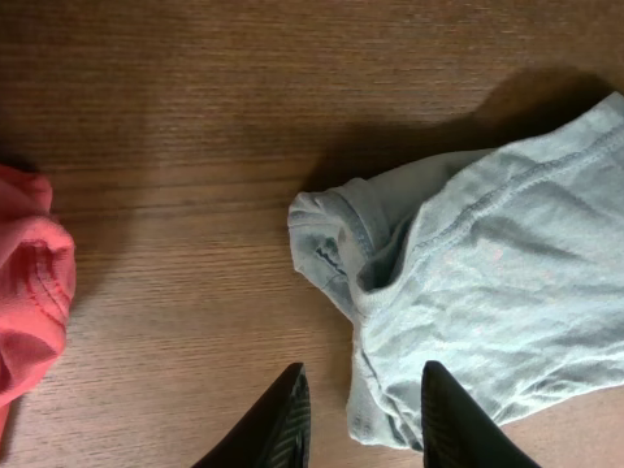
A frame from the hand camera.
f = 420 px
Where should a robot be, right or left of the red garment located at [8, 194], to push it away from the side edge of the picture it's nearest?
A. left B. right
A
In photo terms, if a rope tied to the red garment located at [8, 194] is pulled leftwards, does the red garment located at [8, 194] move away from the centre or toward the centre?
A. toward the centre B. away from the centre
B
